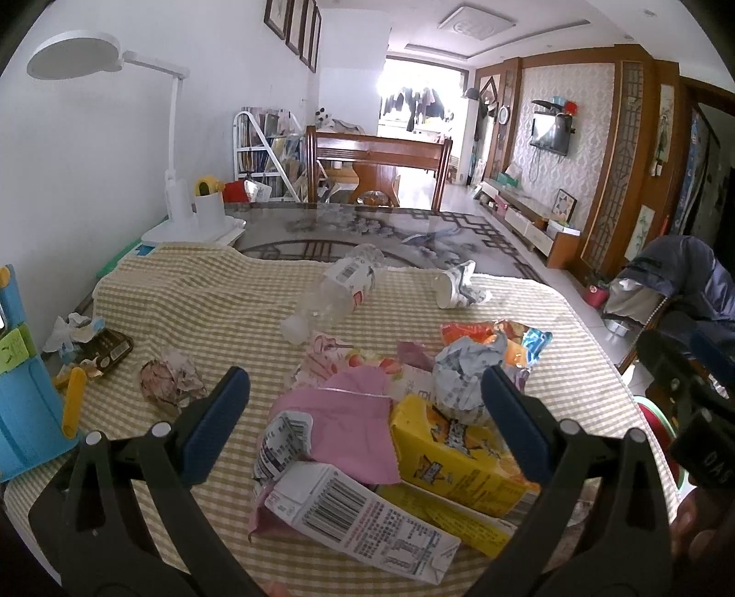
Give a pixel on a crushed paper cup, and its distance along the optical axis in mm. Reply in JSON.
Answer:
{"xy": [454, 284], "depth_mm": 362}

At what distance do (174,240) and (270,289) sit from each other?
24.4 centimetres

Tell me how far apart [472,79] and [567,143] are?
9.696ft

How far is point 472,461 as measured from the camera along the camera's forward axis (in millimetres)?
148

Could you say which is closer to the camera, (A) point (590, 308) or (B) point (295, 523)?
(B) point (295, 523)

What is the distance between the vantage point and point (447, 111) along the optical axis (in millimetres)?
4316

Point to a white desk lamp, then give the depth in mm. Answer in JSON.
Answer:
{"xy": [179, 201], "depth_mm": 474}

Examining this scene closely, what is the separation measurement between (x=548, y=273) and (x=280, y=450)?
270.4 centimetres

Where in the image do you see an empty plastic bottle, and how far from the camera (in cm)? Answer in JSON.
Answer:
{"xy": [339, 289], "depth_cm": 33.9}

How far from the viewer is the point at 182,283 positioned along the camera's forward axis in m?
0.344

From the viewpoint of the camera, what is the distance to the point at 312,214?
2.192ft

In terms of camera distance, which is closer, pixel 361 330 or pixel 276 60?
pixel 361 330

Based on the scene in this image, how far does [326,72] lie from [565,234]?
10.682 feet

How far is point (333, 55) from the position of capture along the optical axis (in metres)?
2.570

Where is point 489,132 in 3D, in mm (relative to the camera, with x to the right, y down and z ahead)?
(2037, -2576, 3825)

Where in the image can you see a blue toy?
(22, 390)

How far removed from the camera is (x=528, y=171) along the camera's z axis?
10.061 ft

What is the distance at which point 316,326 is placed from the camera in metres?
0.324

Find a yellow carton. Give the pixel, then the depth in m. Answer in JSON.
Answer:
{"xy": [459, 464], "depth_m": 0.148}

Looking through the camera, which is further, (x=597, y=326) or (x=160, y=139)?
(x=597, y=326)

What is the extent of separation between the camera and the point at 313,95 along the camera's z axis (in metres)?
2.632

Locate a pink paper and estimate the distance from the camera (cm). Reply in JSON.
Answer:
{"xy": [354, 427], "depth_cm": 15.5}

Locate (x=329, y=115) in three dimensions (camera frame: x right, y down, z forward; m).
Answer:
(-0.478, -2.236, 3.128)
